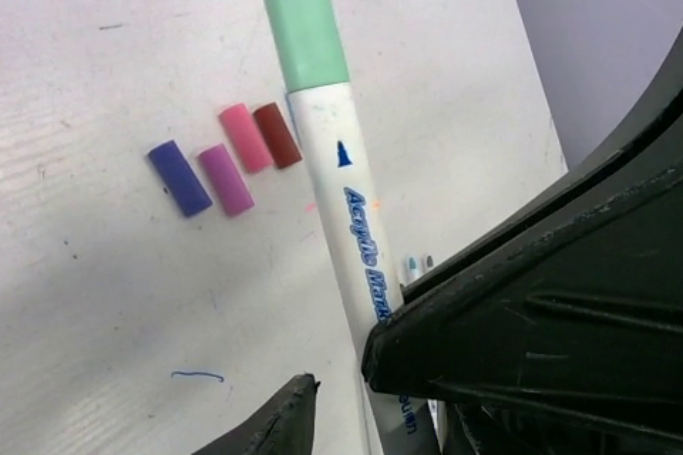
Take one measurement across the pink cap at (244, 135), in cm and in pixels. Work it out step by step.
Actual size ~ 2.9 cm
Edges: (231, 108), (261, 168)
Size in the image = sqrt((261 - 231)**2 + (168 - 108)**2) = 67 px
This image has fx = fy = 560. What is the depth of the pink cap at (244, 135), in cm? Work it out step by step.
Distance from the camera = focal length * actual size / size in the image = 560 * 2.9 / 67 = 24.2 cm
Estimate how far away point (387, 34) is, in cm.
35.4
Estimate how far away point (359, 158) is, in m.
0.109
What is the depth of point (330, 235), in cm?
11.2
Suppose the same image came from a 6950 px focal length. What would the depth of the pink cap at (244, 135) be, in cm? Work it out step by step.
Distance from the camera = focal length * actual size / size in the image = 6950 * 2.9 / 67 = 300.8 cm
